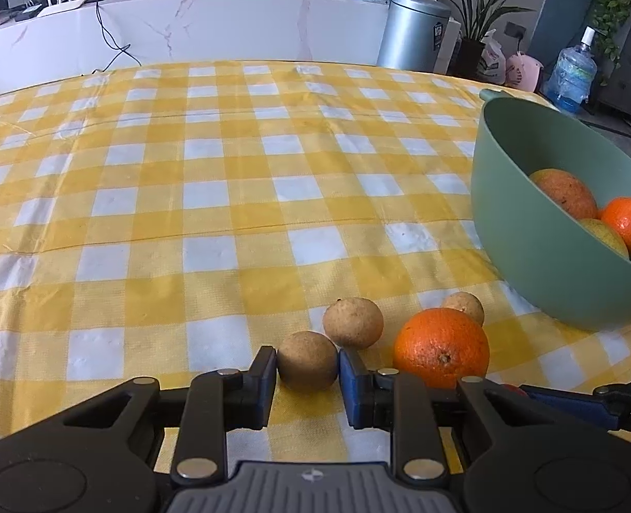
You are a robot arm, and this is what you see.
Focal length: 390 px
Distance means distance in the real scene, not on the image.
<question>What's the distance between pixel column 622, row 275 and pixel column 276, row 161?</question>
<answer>Roughly 241mm.</answer>
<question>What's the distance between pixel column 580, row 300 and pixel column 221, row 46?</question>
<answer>Roughly 1608mm.</answer>
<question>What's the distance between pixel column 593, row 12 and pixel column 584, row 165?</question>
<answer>Roughly 2678mm.</answer>
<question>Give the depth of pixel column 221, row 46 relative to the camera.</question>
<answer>Roughly 1403mm.</answer>
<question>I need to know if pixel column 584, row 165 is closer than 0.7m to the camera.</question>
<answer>Yes.</answer>
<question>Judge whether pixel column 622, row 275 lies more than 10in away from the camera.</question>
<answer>No.</answer>
